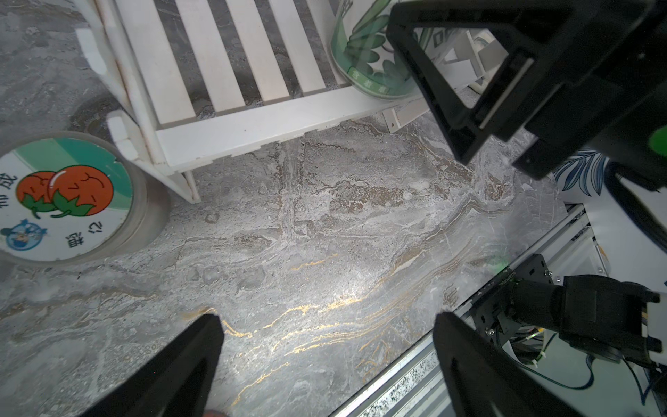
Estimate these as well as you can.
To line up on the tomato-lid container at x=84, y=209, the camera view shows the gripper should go up.
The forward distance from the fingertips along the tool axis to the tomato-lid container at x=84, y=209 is 0.070 meters.
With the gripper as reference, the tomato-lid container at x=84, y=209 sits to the left.
